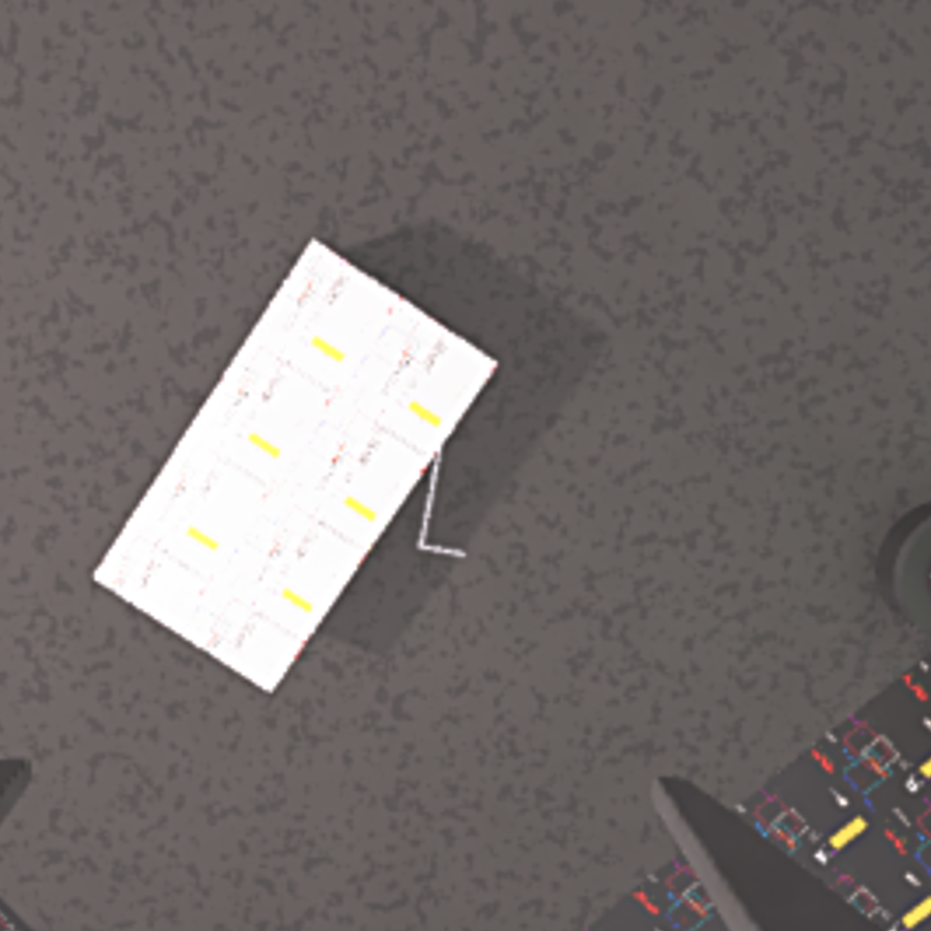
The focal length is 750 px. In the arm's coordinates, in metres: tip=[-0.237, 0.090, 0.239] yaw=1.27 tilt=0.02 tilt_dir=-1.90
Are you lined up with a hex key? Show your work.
Hex key: pixel (428, 512)
Spot straight below the gripper: (365, 434)
Offset right in the image ≈ 0.042 m
Offset up in the image ≈ -0.064 m
Image right, in the arm's axes = (cos(yaw), sin(yaw)) = (cos(1.27), sin(1.27)) = (0.296, 0.955)
Image up, in the arm's axes = (-sin(yaw), cos(yaw)) = (-0.955, 0.296)
Move = offset right × image right + offset up × image up = 0.042 × (0.296, 0.955) + (-0.064) × (-0.955, 0.296) = (0.074, 0.021) m
Goal = tip + move = (-0.237, 0.090) + (0.074, 0.021) = (-0.163, 0.111) m
Distance to move = √(0.074² + 0.021²) = 0.077 m
Lined up (within 0.02 m)? 0.077 ≥ 0.02, so no
